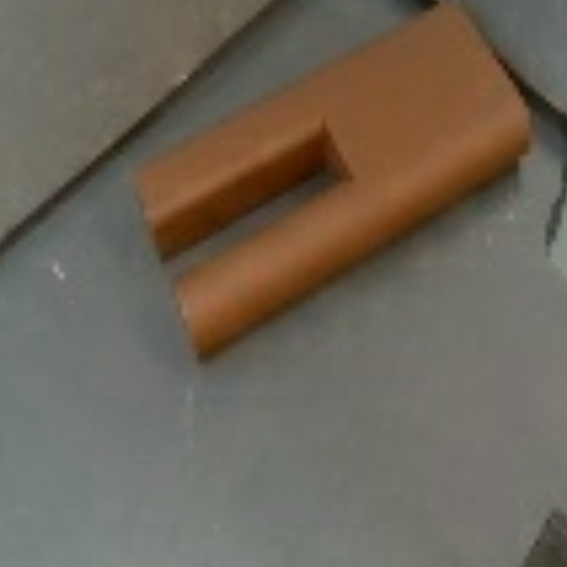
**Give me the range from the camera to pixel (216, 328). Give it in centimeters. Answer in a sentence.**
Pixel (216, 328) is at a depth of 30.5 cm.

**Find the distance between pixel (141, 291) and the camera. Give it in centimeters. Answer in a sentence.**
From the lens, pixel (141, 291) is about 33.3 cm away.

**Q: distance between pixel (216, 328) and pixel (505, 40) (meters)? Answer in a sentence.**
As the crow flies, pixel (216, 328) to pixel (505, 40) is 0.160 m.

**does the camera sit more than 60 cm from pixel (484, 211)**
No.

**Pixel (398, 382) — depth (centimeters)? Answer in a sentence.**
The estimated depth of pixel (398, 382) from the camera is 31.1 cm.

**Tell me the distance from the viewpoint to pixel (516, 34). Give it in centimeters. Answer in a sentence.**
The distance between the lens and pixel (516, 34) is 35.4 cm.

